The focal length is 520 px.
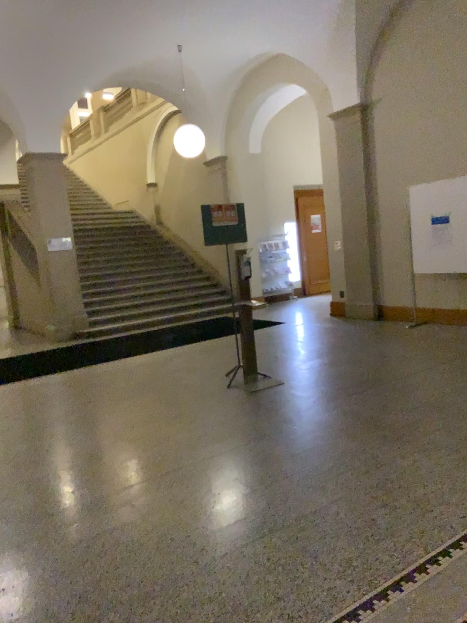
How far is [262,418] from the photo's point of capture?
4098mm

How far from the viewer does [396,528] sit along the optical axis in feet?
7.89

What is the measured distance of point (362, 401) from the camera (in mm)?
4215

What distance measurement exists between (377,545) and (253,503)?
0.72 meters

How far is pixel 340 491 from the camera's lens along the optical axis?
2.81 m

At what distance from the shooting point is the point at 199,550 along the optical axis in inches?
94.1

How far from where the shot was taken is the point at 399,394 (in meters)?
4.27

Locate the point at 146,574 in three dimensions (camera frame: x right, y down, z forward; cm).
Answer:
(-37, 116, 224)

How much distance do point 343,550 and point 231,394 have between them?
261 cm

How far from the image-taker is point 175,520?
2.67 meters

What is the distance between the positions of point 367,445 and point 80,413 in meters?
2.61

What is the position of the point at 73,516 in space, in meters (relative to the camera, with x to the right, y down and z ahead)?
(-0.87, 1.15, 2.82)

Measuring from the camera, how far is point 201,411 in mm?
4430

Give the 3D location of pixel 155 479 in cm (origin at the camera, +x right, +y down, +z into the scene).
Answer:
(-47, 107, 318)

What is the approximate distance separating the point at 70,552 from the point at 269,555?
3.12 feet

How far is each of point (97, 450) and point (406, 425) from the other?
2.20 meters

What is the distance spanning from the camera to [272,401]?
177 inches
